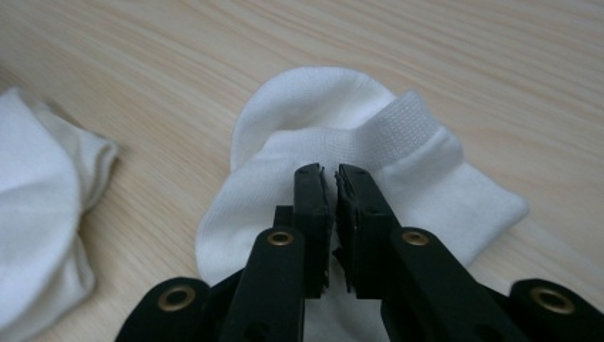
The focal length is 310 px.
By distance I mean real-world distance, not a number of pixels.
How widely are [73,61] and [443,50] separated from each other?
0.189 m

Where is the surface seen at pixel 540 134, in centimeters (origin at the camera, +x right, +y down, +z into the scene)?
(10.0, -1.5, 12.7)

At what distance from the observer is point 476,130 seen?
13.0 cm

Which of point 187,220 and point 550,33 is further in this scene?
point 550,33

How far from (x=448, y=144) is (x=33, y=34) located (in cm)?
21.9

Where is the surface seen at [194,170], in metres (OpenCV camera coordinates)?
(-0.044, -0.001, 0.129)

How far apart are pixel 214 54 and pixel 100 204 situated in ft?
0.289

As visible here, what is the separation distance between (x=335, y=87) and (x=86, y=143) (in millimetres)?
107

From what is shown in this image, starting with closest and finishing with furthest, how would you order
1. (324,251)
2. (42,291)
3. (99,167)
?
(324,251) → (42,291) → (99,167)

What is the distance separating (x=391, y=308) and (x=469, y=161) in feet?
0.260

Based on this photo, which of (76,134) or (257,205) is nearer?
(257,205)

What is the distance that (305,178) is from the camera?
91 mm

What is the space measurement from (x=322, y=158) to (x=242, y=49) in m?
0.088

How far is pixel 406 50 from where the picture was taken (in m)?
0.151

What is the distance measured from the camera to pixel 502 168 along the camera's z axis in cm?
12.2

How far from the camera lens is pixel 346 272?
80 mm

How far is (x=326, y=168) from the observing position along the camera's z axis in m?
0.101

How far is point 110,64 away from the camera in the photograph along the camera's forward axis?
0.518 ft

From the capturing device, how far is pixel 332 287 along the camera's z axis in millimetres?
88

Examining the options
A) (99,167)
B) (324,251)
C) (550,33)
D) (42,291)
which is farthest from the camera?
(550,33)

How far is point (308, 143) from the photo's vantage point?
104mm

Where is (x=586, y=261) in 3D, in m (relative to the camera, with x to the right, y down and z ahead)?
(0.098, 0.031, 0.105)

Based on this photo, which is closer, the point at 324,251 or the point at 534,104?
the point at 324,251
